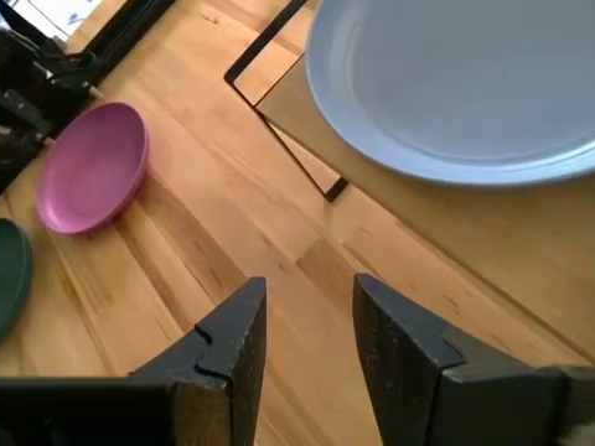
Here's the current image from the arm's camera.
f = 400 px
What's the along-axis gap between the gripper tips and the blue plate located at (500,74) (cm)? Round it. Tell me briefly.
Roughly 13 centimeters ahead of the tips.
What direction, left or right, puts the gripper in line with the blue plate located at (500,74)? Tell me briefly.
My answer: right.
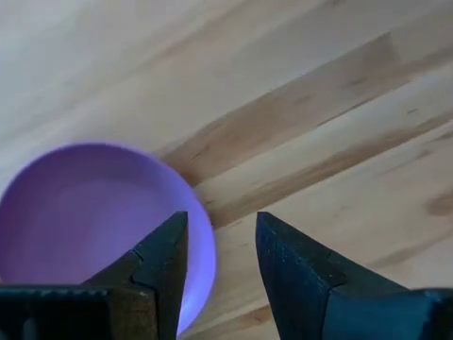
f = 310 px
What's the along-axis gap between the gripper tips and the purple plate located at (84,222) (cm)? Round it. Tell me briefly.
Roughly 15 centimeters ahead of the tips.
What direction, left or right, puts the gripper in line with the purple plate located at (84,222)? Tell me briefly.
My answer: left.
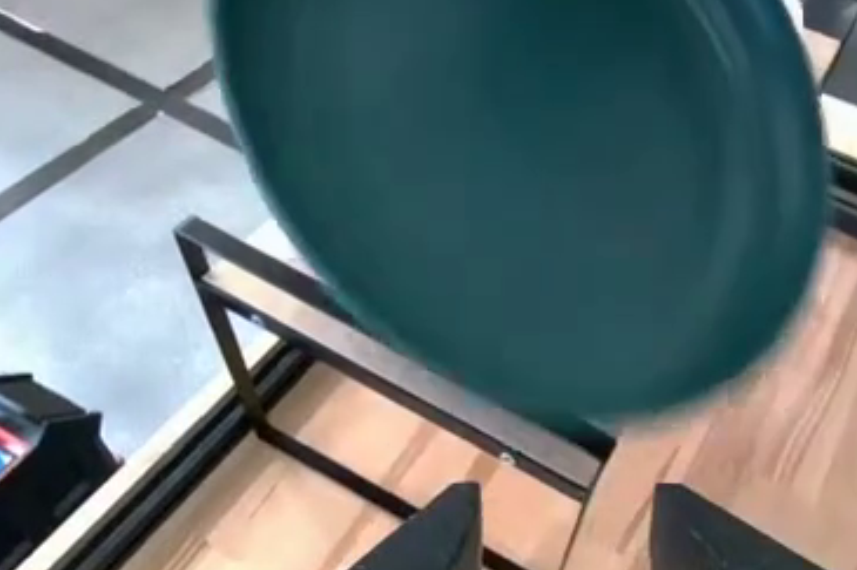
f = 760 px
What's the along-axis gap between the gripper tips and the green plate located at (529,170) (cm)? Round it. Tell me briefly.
Roughly 15 centimeters ahead of the tips.
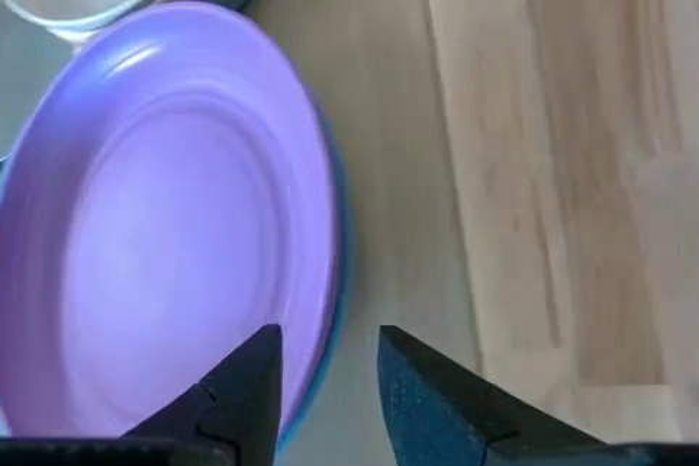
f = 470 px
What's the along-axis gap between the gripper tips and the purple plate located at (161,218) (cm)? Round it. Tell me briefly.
Roughly 8 centimeters ahead of the tips.
